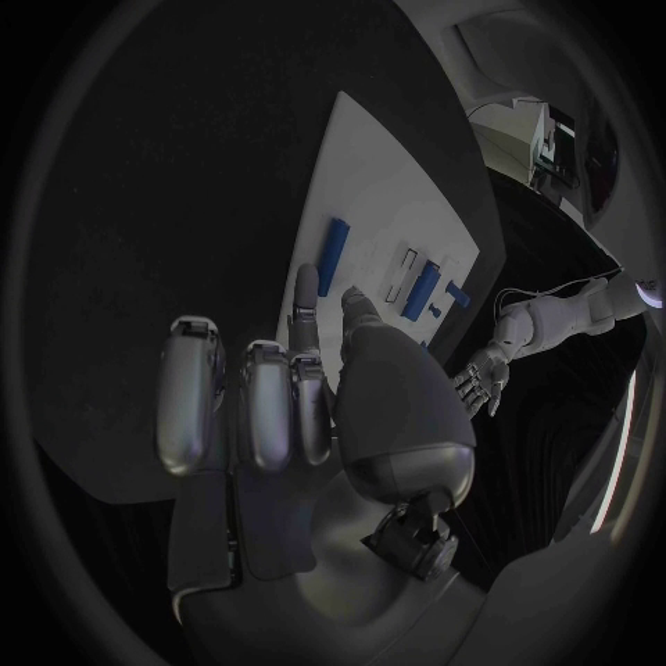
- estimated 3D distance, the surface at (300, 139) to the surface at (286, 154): 1.2 cm
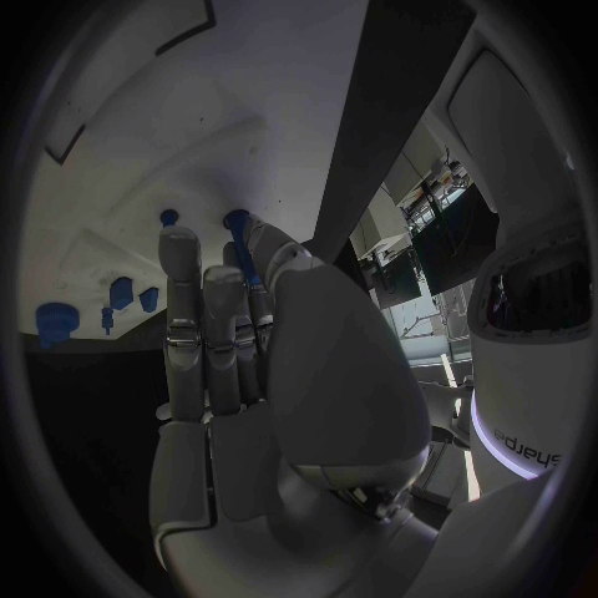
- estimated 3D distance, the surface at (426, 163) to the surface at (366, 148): 90.8 cm
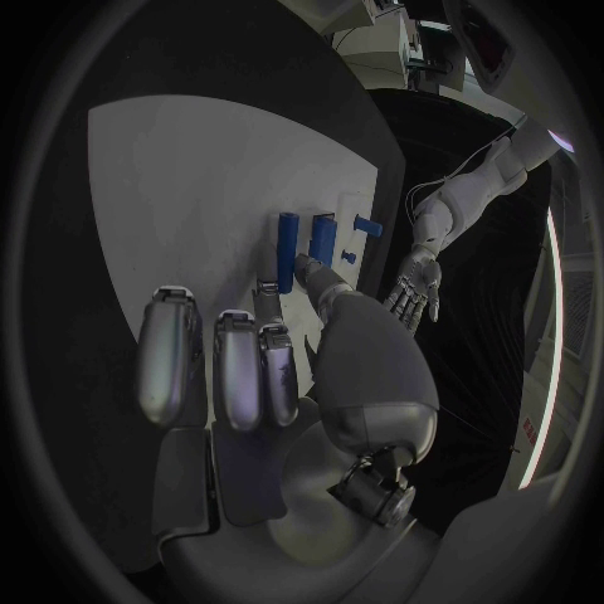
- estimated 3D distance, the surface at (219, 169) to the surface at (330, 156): 14.3 cm
